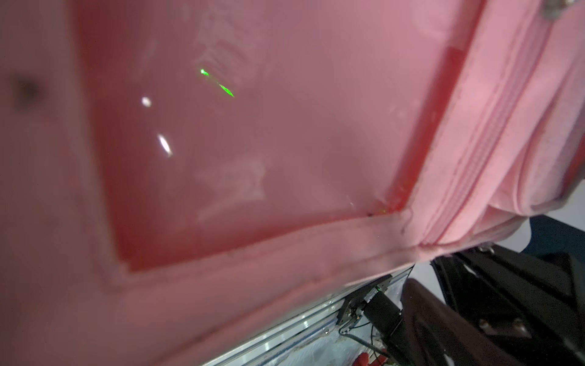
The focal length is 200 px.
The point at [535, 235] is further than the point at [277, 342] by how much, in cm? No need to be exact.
20 cm.

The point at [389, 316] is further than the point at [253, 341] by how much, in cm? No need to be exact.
16 cm.

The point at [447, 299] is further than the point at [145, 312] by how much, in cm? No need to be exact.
9 cm.

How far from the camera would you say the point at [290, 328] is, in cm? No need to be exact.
30 cm.

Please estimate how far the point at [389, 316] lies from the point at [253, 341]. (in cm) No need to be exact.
30 cm.

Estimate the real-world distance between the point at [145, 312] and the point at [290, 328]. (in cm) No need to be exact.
29 cm.

